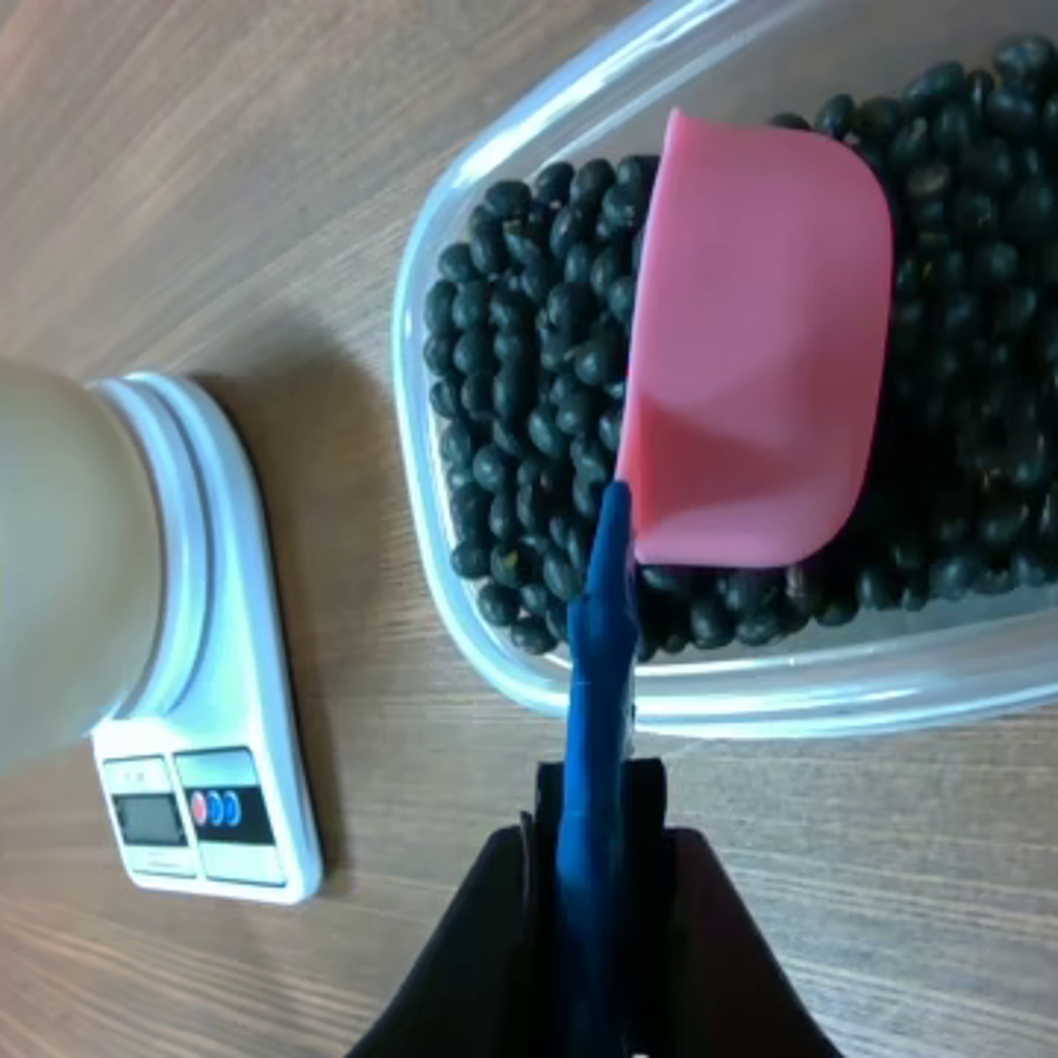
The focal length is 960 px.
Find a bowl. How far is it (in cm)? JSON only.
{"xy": [736, 60], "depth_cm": 15.9}
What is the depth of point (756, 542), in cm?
14.4
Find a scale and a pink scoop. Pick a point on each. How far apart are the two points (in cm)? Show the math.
Scale: pixel (192, 747), depth: about 38.1 cm
Pink scoop: pixel (762, 310), depth: about 13.6 cm
Gap across the image: about 22.2 cm
Depth gap = 38.1 - 13.6 = 24.5 cm
Total distance = sqrt(gap across the image^2 + depth gap^2) = sqrt(22.2^2 + 24.5^2) = 33.1 cm
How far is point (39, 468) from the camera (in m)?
0.307
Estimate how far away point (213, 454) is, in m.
0.359
